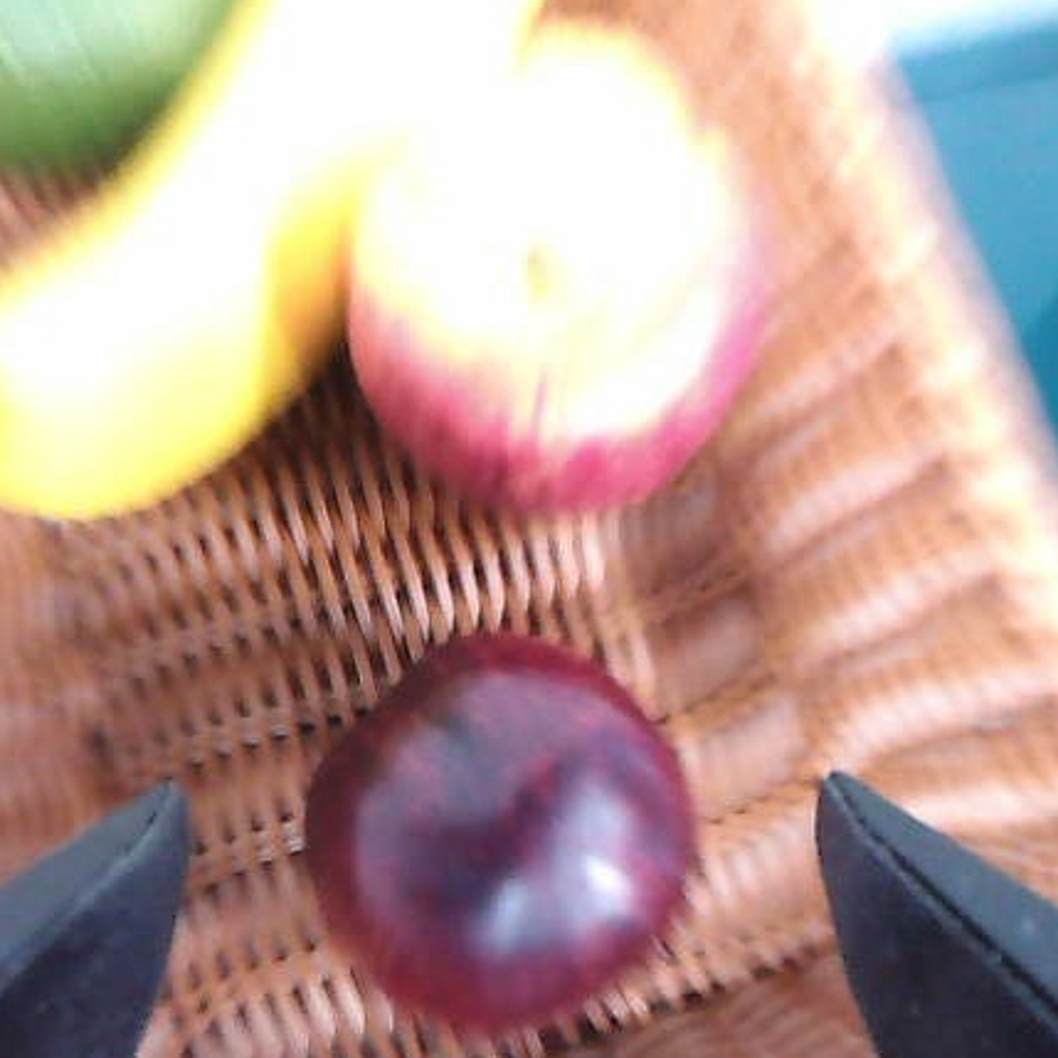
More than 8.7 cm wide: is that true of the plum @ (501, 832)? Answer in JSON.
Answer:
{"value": false}
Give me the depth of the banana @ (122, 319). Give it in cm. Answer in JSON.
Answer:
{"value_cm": 17.4}
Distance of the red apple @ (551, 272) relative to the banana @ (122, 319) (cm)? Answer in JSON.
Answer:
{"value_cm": 6.7}
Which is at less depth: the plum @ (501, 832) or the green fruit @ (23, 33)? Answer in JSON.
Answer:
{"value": "plum"}
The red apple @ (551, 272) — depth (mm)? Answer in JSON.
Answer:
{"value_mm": 170}
